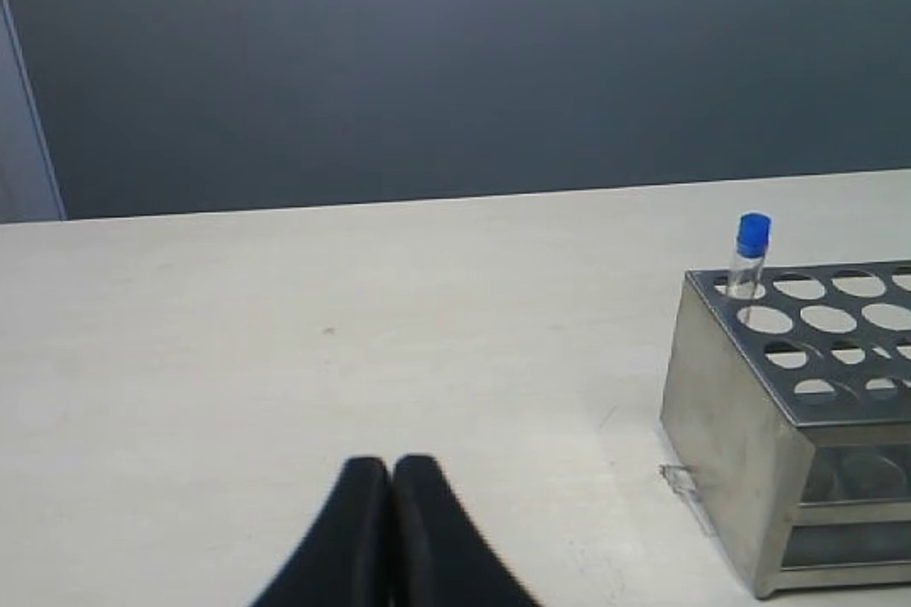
Find the distance between the tube @ (750, 240) and the camera. Answer in centimetres. Digits only.

37.2

For alignment with the tube @ (750, 240), is a left correction of the hand required? Yes or no?

no

